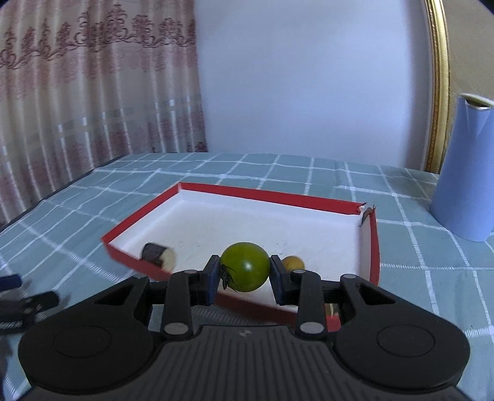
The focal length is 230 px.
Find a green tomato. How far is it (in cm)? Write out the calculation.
Pixel: (245, 266)
Edge pixels: (239, 242), (254, 290)
Size in pixels = √((254 − 239)² + (290 − 242)²) = 50 px
Physical size ≈ 2.9 cm
Depth = focal length × physical size ÷ size in pixels = 230 × 2.9 ÷ 50 = 13.3 cm
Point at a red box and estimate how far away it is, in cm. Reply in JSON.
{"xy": [262, 195], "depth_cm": 34.7}
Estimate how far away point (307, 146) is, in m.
1.036
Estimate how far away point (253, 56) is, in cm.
96.8
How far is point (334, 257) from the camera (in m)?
0.253
